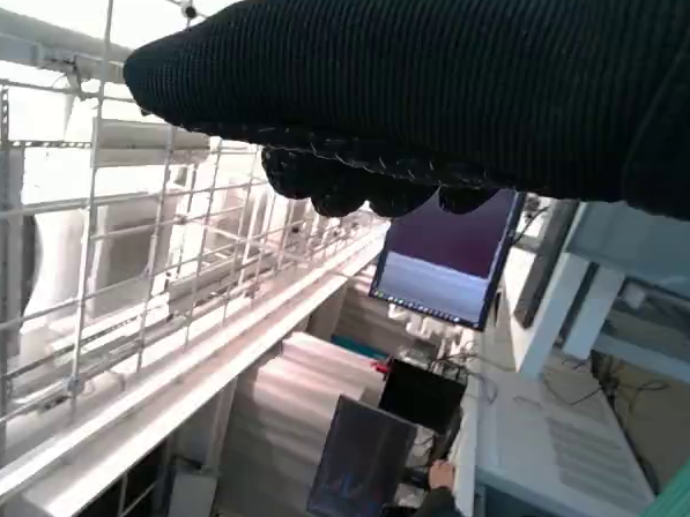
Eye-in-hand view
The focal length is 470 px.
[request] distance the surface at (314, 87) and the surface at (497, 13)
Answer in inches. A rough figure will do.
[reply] Roughly 1 in
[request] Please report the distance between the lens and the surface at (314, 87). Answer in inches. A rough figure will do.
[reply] Roughly 3 in
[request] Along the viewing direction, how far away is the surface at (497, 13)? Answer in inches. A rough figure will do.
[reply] Roughly 2 in
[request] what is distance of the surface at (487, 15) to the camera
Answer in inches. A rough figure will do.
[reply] Roughly 2 in
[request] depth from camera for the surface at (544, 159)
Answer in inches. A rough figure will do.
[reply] Roughly 2 in
